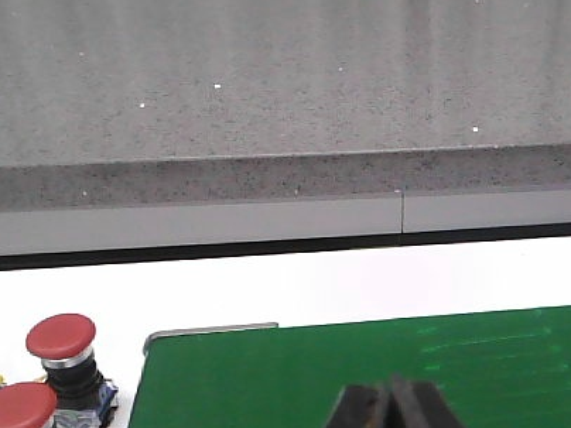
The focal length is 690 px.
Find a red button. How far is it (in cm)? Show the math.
Location: (61, 336)
Edge pixels: (27, 336), (93, 336)
Apparent size = 93 - 27 = 66 px
Real size ≈ 3.7 cm
Depth = focal length * real size / apparent size = 690 * 3.7 / 66 = 38.7 cm
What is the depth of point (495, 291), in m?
0.565
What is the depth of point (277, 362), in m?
0.399
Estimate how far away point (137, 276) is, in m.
0.584
